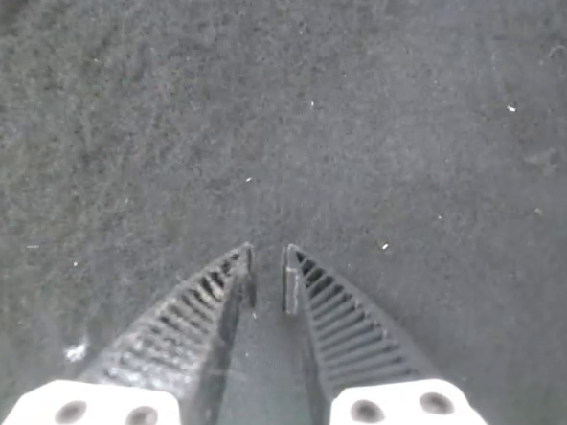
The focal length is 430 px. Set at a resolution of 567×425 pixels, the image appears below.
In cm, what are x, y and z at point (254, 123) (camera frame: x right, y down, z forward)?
(-1.0, -3.0, 14.7)

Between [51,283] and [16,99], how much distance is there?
0.216ft

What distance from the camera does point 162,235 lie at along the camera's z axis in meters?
0.147

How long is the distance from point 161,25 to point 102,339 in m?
0.107

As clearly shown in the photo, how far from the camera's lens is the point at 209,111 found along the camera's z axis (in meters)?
0.148

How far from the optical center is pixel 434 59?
142 millimetres

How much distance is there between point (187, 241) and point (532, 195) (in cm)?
11.3

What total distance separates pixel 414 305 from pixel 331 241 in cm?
3.2

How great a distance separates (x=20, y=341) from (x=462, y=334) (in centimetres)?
14.7

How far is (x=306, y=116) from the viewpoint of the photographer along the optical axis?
0.146 metres

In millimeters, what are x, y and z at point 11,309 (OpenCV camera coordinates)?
(-94, 34, 153)

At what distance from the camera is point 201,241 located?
5.62 inches

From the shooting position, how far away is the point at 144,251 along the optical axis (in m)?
0.146

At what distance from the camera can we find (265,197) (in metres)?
0.140

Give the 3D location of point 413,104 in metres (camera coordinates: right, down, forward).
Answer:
(0.043, -0.036, 0.143)

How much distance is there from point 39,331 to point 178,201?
65 mm

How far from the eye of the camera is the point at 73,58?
152 mm

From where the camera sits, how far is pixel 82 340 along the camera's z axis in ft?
0.473
